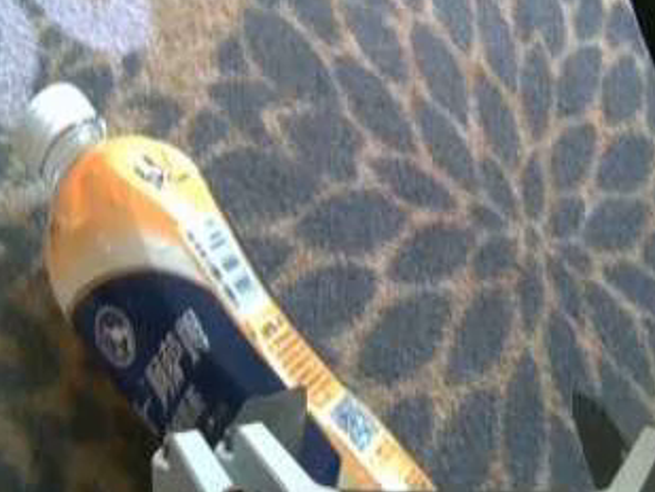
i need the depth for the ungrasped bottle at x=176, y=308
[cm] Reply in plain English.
Somewhere near 24.7 cm.
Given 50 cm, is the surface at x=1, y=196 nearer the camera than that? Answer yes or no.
yes
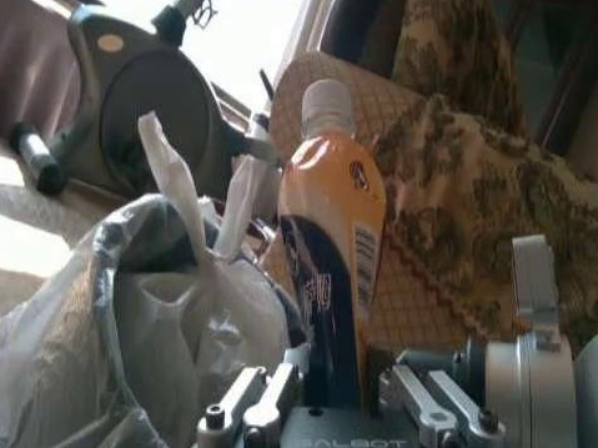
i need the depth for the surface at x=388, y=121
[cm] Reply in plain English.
Somewhere near 72.9 cm.
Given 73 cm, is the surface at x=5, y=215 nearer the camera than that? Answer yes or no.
no
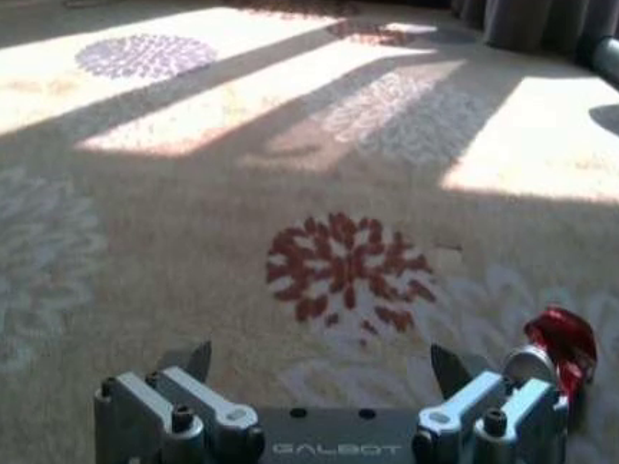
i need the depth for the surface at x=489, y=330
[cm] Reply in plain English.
Somewhere near 51.6 cm.
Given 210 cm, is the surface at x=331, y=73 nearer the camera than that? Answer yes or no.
yes
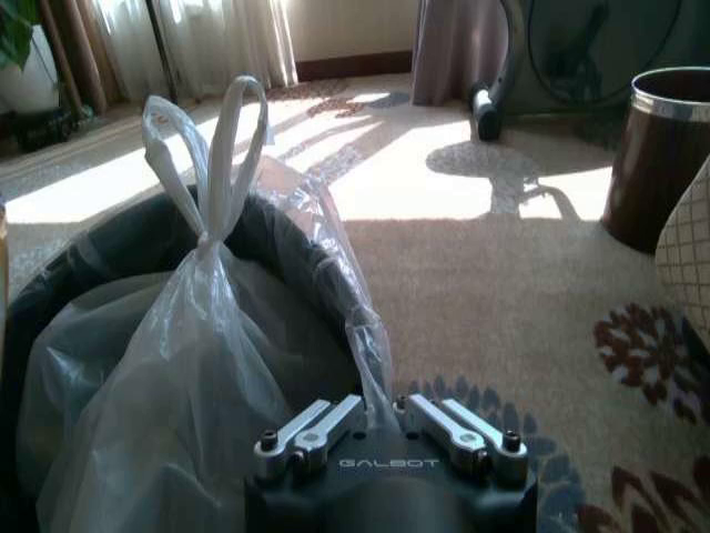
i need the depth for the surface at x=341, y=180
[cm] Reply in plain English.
Somewhere near 125.0 cm.
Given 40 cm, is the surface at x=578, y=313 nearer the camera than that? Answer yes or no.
no
